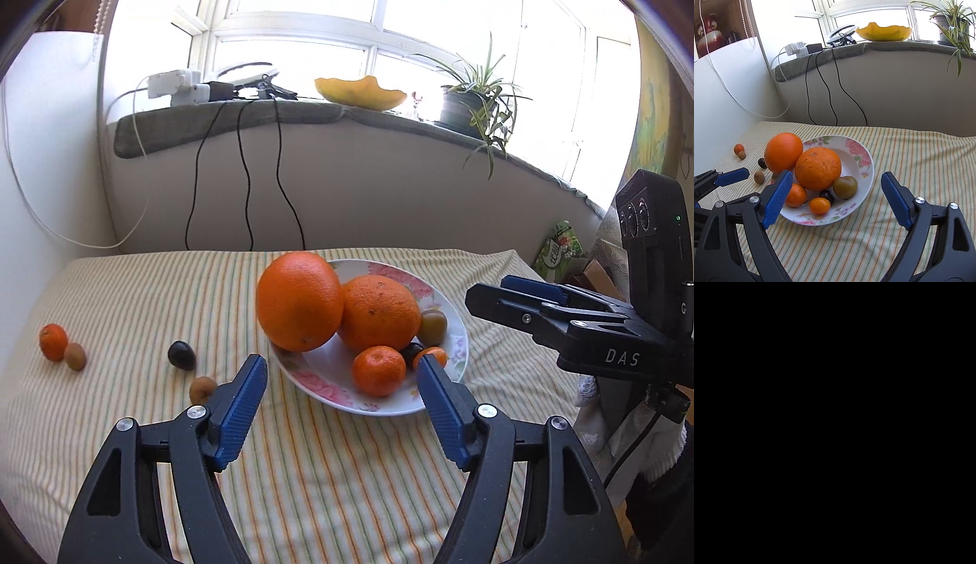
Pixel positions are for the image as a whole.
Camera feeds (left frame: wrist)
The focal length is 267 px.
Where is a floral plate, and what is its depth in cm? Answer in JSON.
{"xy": [377, 408], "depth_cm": 16.3}
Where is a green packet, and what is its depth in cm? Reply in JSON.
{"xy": [560, 252], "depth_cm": 61.6}
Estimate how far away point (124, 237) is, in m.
0.404
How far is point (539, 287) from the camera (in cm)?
17.2
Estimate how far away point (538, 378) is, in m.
0.223
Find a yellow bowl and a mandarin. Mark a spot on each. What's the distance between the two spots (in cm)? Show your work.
Yellow bowl: pixel (360, 94), depth ≈ 36.6 cm
Mandarin: pixel (377, 372), depth ≈ 17.0 cm
Gap in the image plane ≈ 38.7 cm
Depth gap = 36.6 - 17.0 = 19.6 cm
Total distance = sqrt(gap in the image plane^2 + depth gap^2) = sqrt(38.7^2 + 19.6^2) = 43.4 cm
